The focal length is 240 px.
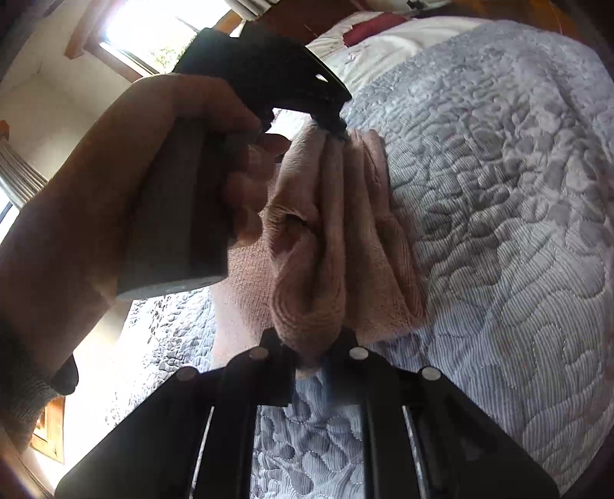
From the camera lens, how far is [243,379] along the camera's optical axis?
0.062 meters

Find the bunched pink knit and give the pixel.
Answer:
(337, 246)

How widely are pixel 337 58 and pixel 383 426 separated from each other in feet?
3.501

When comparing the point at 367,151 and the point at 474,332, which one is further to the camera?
the point at 367,151

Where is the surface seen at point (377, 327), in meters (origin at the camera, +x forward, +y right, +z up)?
(0.124, 0.039, -0.043)

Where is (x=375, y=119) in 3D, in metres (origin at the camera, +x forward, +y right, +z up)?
(0.282, 0.095, 0.185)

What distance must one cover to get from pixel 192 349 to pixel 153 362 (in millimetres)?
240

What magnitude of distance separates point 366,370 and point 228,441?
47 mm

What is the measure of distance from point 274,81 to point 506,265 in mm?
159

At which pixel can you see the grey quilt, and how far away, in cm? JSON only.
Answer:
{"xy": [498, 215], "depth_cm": 11.1}

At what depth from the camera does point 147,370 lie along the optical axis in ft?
1.458

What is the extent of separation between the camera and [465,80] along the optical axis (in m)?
0.173

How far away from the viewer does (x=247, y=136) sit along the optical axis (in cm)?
9.1

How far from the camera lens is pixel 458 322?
10.6 cm

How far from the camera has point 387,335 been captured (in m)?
0.123

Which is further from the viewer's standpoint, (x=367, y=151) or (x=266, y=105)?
(x=367, y=151)

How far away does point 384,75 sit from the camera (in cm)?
34.5

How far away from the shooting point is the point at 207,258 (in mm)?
61
